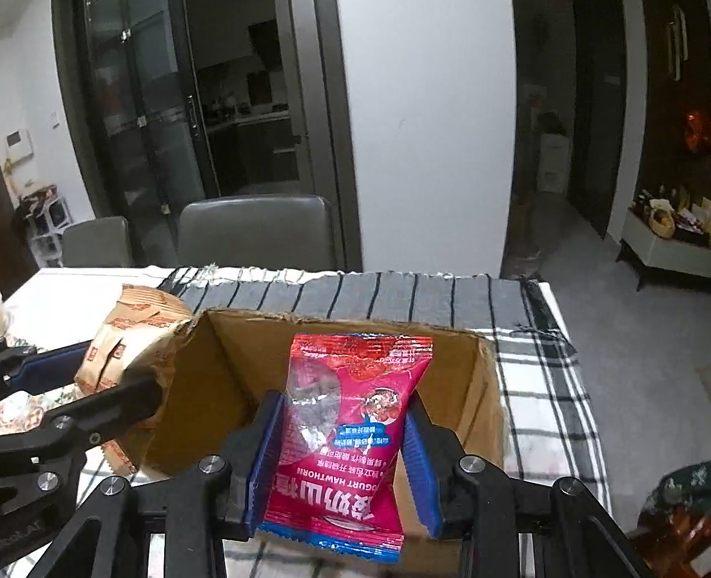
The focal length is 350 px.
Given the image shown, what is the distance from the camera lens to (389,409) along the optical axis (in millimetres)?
104

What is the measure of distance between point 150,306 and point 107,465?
330mm

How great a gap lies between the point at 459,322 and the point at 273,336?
290 millimetres

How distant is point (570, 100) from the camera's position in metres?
2.393

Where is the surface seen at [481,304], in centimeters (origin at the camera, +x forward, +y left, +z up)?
(49.8, -18.9, -2.1)

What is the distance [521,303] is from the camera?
490mm

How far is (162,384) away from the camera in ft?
0.407

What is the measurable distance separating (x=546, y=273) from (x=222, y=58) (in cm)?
358.1

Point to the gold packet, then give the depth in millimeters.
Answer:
(122, 345), 116 millimeters

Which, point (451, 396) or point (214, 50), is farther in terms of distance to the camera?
point (214, 50)

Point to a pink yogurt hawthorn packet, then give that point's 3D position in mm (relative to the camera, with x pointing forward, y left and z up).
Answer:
[347, 430], at (102, 2, -44)

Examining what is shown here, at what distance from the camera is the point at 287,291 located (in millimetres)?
565

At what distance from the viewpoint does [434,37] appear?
911 millimetres

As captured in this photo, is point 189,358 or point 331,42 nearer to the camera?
point 189,358

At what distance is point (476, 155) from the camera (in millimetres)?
1134

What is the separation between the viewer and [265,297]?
1.818 ft

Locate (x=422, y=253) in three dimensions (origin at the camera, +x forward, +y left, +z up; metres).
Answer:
(1.419, -0.280, 0.148)

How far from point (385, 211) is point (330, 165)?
30.3 centimetres

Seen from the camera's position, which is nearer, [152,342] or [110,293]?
[152,342]
